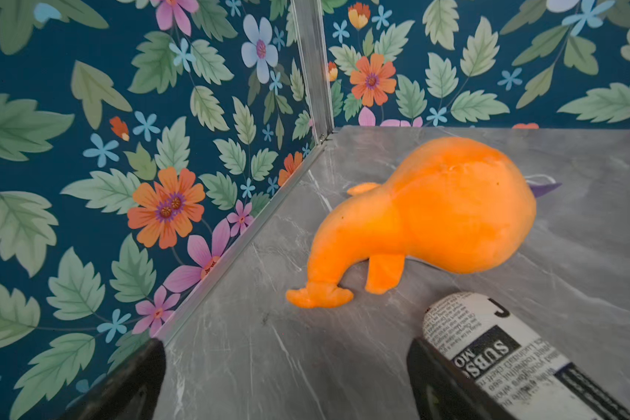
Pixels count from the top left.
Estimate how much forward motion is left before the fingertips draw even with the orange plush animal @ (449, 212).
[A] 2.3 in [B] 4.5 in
B
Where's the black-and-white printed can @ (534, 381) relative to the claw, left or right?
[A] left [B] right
B
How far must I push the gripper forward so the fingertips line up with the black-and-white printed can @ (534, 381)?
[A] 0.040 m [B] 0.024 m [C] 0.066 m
B
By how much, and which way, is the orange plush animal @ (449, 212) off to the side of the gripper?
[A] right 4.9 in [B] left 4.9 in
A
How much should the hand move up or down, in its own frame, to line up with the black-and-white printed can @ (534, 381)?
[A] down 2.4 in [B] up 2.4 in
A
